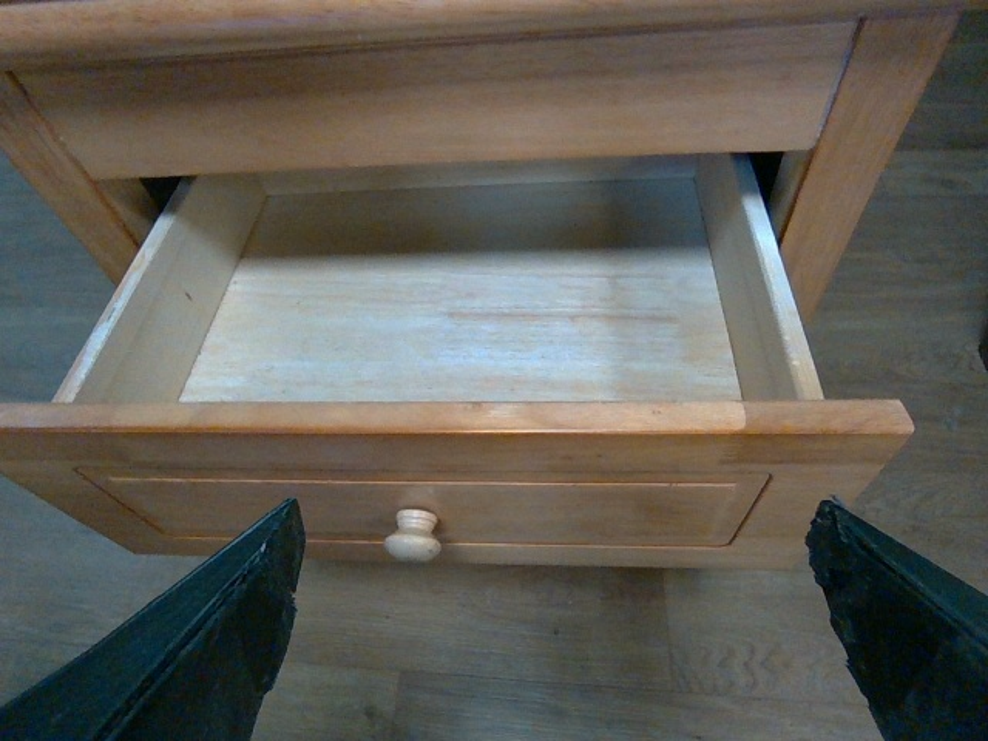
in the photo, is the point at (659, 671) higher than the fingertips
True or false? False.
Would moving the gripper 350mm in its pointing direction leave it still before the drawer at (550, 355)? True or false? false
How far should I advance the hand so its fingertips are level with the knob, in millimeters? Something like 117mm.
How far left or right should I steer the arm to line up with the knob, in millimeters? 43mm to the left, more or less.
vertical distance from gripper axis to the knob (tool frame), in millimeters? Go 124mm down.
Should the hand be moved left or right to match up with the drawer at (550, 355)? The drawer at (550, 355)? right.
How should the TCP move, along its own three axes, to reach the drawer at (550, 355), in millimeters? The gripper should go 24mm to the right, 102mm down and 247mm forward.
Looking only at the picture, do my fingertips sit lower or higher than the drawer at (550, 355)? The fingertips are lower in the picture.
